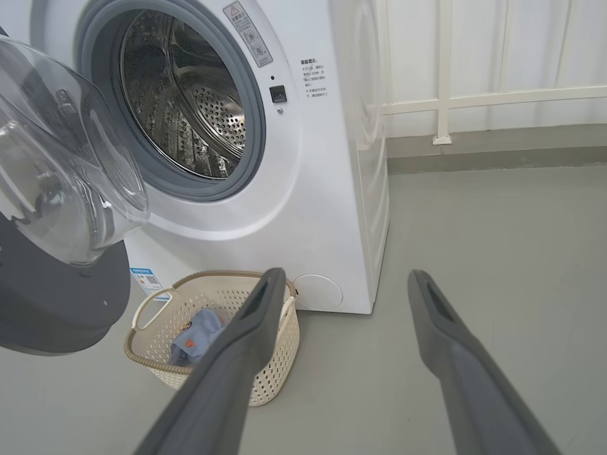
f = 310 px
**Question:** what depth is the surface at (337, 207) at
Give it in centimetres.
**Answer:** Approximately 49.3 centimetres.

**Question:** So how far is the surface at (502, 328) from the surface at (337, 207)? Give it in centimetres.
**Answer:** 37.6 centimetres or so.

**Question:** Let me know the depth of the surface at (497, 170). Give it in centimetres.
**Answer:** The camera is 102.7 centimetres from the surface at (497, 170).

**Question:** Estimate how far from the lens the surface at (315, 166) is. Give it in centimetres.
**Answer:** That's 46.5 centimetres.

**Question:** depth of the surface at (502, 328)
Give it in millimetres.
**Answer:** The depth is 533 millimetres.

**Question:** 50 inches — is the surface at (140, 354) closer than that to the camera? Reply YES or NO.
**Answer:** YES.

